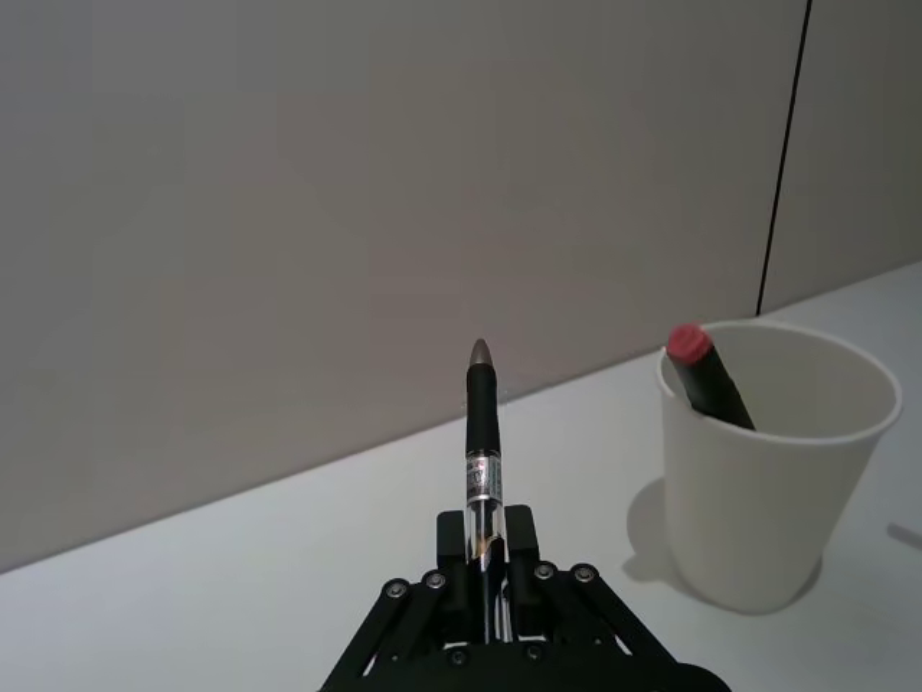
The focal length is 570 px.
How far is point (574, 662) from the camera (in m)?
0.109
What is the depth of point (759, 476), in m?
0.202
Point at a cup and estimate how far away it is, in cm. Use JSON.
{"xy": [757, 498], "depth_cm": 20.9}
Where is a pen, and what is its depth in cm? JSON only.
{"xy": [481, 446], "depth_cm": 18.1}
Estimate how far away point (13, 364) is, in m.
0.276
